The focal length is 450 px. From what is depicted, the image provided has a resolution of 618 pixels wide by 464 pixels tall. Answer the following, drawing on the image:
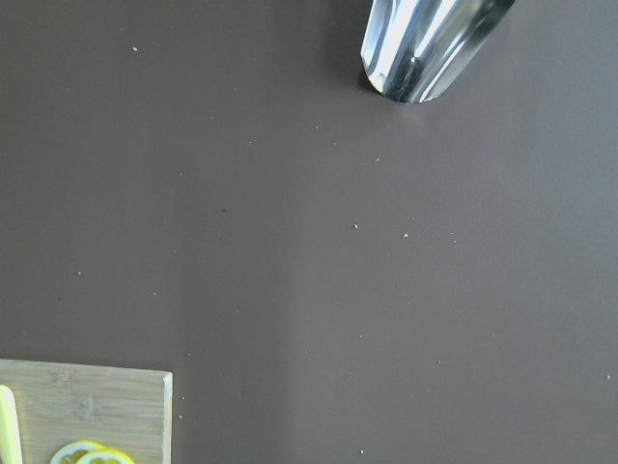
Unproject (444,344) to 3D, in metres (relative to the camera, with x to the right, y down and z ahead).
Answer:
(0.107, 0.091, 0.356)

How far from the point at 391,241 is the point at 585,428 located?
0.21 m

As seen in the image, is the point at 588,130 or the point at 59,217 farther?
the point at 59,217

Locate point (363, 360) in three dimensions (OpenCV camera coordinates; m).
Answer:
(0.043, 0.104, 0.360)

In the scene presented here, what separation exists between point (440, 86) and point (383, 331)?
19.5 cm

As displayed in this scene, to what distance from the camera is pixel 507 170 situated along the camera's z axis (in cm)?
34.7

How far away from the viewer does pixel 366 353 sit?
36.0 centimetres

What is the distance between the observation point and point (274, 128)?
0.35 metres

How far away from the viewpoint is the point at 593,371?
351 mm

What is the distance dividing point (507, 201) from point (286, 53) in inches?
8.20

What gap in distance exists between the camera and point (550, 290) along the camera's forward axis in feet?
1.15

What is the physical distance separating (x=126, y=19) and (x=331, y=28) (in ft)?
0.54

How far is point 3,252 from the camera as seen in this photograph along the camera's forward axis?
0.37 meters

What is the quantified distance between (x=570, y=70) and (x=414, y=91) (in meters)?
0.12

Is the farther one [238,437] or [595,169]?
[238,437]

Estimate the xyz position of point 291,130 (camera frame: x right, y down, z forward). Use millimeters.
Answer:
(-15, -80, 354)

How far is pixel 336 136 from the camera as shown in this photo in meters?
0.35

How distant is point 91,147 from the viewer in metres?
0.36

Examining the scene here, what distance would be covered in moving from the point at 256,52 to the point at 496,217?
9.02 inches

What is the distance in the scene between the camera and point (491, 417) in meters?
0.36
